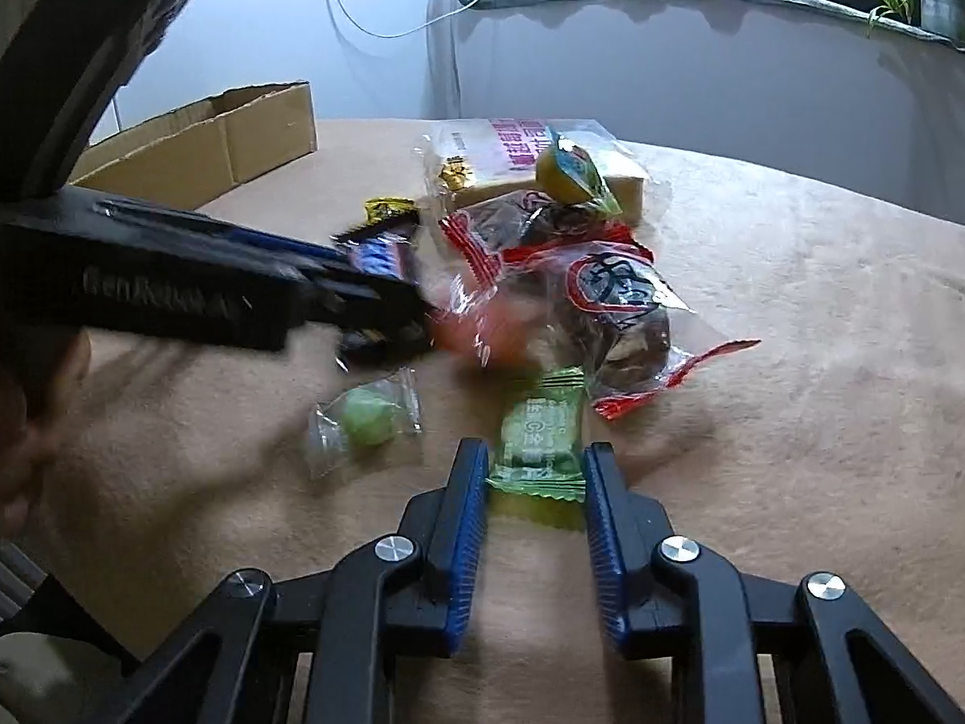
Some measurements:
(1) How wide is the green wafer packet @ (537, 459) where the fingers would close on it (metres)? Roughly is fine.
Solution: ~0.02 metres
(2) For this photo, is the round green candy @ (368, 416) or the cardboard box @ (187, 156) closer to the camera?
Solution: the round green candy
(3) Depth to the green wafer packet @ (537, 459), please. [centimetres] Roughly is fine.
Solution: ~12 centimetres
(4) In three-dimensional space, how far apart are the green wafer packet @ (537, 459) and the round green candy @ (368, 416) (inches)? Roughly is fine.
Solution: ~2 inches
